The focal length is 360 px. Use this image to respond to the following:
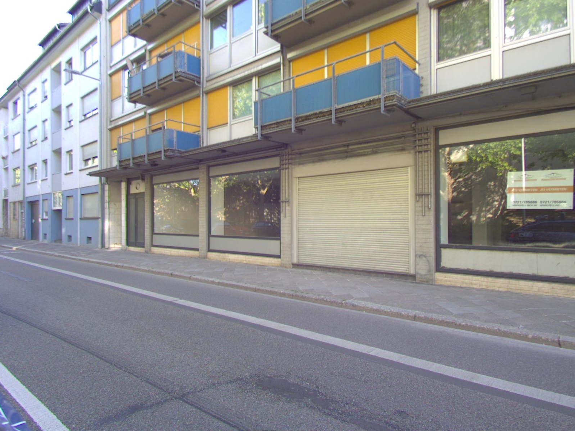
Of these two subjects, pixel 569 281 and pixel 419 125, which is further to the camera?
pixel 419 125

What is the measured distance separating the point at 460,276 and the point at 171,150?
9.51 m

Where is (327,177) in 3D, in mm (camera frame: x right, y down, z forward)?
(1076, -1005, 9762)

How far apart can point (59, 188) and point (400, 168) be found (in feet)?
75.2

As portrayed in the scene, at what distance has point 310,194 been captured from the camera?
10129 mm

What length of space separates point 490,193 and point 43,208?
27787 mm

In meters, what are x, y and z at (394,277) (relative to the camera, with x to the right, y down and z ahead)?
(2.49, 1.40, 8.51)

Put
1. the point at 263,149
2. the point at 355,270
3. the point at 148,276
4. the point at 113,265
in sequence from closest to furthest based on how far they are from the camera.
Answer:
1. the point at 355,270
2. the point at 148,276
3. the point at 263,149
4. the point at 113,265

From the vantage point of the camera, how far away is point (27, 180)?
27.7m

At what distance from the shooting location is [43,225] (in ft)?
82.0

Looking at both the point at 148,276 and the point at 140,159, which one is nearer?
the point at 148,276

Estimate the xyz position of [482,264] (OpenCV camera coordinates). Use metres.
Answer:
(3.93, 0.95, 7.40)

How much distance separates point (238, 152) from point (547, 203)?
825 cm

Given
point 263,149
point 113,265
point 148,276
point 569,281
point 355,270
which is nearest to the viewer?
point 569,281

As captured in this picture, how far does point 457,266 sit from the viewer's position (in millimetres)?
7693

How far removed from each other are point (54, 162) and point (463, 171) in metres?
25.2

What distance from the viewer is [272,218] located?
21745 mm

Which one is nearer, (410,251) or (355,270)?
(410,251)

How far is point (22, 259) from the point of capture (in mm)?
15491

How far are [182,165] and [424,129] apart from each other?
9242 mm

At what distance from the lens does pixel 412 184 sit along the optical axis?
828 cm

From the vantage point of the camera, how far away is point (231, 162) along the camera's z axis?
12.2m

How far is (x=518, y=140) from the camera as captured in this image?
24.5 feet
